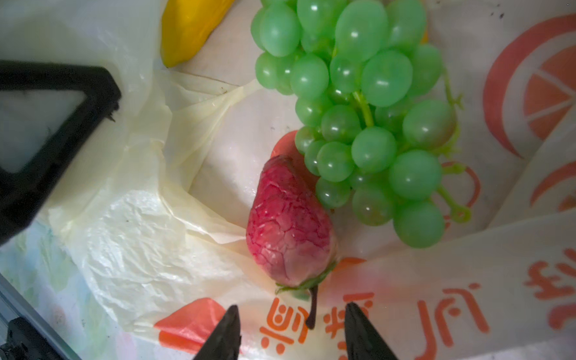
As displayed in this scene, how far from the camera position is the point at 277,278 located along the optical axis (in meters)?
0.112

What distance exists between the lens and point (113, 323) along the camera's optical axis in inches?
8.96

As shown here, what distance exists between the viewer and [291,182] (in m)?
0.117

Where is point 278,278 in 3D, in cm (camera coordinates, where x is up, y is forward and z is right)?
(-4.7, 11.2, -0.5)

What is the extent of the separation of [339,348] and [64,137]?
16.1 cm

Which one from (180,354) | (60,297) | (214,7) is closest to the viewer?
(214,7)

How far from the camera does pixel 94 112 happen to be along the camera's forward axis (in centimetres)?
11.3

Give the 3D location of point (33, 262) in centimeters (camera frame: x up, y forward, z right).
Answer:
(-10.1, 28.4, -33.6)

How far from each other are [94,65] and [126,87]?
15 millimetres

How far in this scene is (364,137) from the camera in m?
0.095

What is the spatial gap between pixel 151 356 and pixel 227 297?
158 millimetres

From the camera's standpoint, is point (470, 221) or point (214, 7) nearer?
point (470, 221)

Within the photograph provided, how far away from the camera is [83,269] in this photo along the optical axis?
12.6 centimetres

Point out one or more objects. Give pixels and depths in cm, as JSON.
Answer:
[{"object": "red strawberry", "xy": [288, 222], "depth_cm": 10.8}, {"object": "yellow banana", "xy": [189, 22], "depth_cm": 15.4}]

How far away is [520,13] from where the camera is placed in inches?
4.44

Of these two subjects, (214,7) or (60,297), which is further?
(60,297)

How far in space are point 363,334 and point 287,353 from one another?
54 mm

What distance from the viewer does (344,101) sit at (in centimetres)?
11.0
